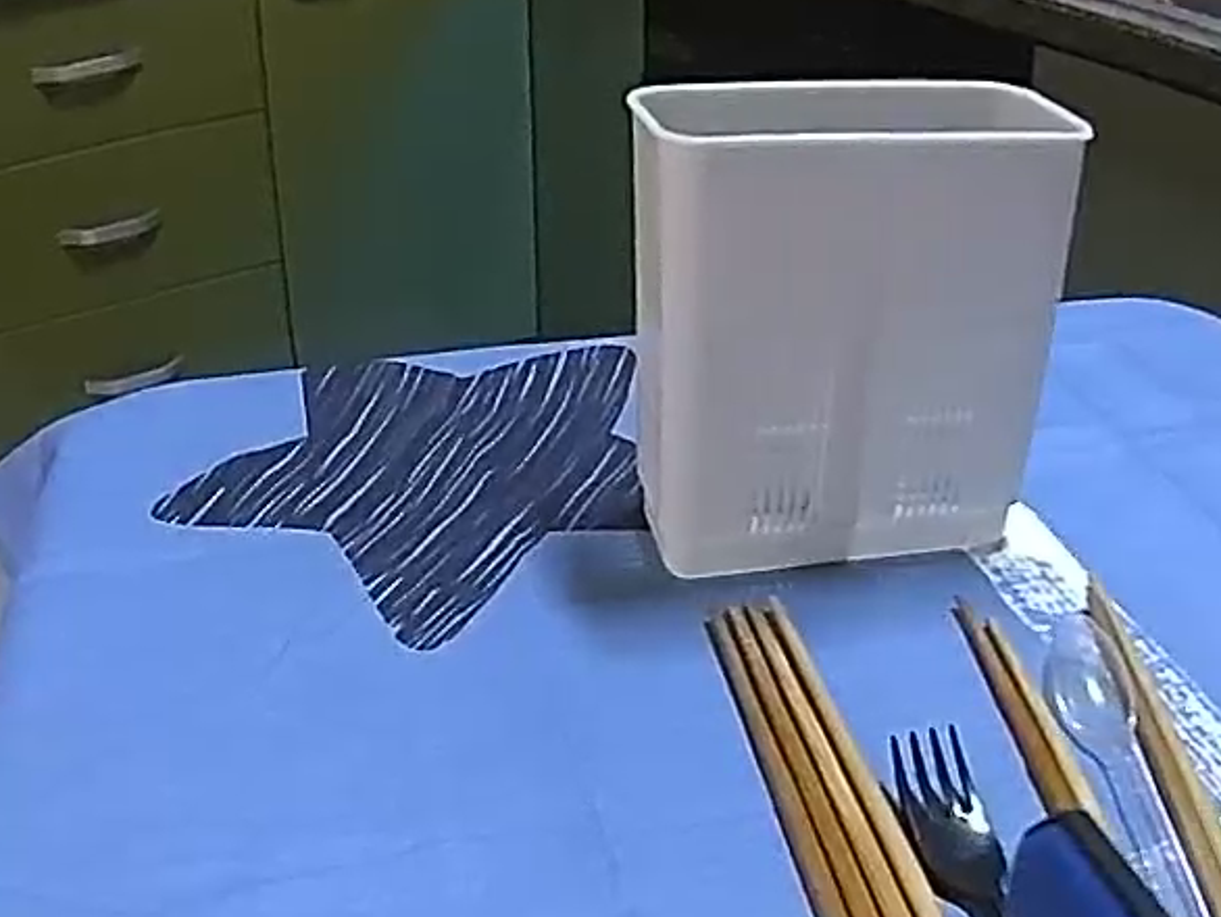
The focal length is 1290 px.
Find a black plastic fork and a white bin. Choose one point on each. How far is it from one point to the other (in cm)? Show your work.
Black plastic fork: pixel (934, 784), depth ≈ 34.9 cm
White bin: pixel (855, 257), depth ≈ 37.6 cm
Gap in the image plane ≈ 15.7 cm
Depth gap = 37.6 - 34.9 = 2.7 cm
Total distance = √(gap in the image plane² + depth gap²) = √(15.7² + 2.7²) = 15.9 cm
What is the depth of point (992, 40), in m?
1.042
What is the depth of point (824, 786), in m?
0.349
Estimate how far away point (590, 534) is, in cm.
46.6
